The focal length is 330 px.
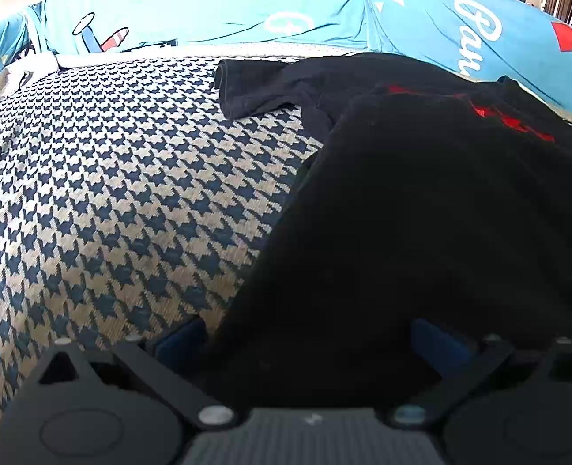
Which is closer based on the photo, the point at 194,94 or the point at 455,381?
the point at 455,381

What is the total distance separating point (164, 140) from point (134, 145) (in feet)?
0.100

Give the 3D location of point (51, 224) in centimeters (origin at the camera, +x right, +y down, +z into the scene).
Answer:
(-18.1, -0.7, 20.5)

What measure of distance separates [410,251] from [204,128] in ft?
0.734

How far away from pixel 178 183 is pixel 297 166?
0.304 ft

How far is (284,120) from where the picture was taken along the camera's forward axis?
0.989 ft

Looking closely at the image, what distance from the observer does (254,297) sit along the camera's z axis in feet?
0.481

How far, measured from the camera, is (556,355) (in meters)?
0.065

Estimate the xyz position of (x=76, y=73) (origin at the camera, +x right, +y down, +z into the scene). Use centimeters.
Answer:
(-37.5, -27.9, 44.4)

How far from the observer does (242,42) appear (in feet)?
1.511

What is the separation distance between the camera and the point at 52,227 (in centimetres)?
20.3

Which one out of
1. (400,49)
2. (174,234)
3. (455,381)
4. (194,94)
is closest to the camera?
(455,381)

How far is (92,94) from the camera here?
371 millimetres

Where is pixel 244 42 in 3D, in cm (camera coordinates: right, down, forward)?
(-7.0, -29.9, 45.6)

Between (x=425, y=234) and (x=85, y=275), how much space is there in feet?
0.658

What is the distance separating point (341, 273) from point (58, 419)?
0.425 feet

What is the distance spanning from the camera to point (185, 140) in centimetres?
28.1

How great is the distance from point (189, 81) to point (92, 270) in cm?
29.0

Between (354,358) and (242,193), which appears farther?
(242,193)

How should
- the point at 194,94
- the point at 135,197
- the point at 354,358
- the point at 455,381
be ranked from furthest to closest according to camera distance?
1. the point at 194,94
2. the point at 135,197
3. the point at 354,358
4. the point at 455,381

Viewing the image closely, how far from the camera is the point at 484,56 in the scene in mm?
393

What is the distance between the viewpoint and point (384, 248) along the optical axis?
15.8 centimetres

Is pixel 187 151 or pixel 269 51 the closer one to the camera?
pixel 187 151
